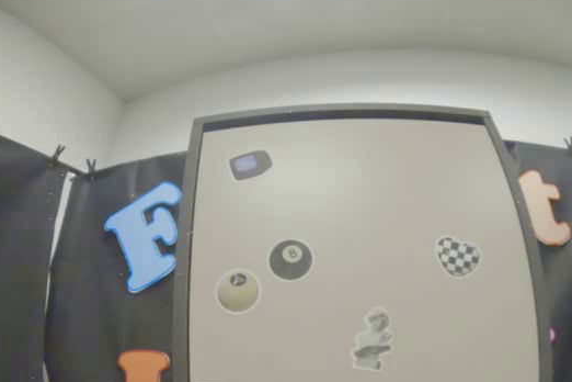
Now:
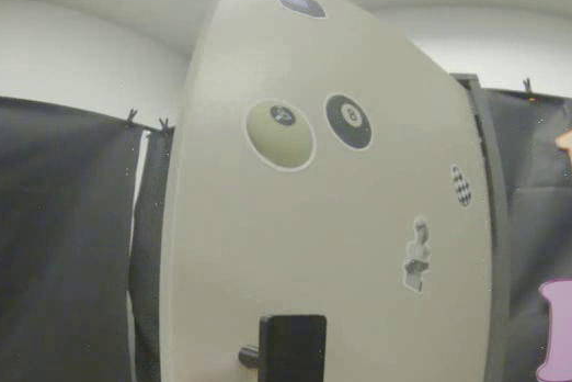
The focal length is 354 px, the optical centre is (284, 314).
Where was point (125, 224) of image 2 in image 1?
[41, 280]
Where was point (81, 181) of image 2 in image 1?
out of view
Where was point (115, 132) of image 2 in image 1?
[38, 171]
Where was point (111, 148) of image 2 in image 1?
[31, 190]
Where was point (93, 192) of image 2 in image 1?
[4, 238]
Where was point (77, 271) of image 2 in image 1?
out of view
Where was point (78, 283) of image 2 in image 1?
out of view
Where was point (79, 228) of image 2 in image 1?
out of view
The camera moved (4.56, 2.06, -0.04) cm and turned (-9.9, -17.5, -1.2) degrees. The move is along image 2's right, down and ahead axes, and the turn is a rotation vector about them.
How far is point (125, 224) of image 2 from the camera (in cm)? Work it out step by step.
Match in image 1: (41, 280)
Lens distortion: too large to triangulate
Depth ≈ 119.8 cm
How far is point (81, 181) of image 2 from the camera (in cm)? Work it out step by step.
Match in image 1: out of view, so can't triangulate
Depth ≈ 103.1 cm
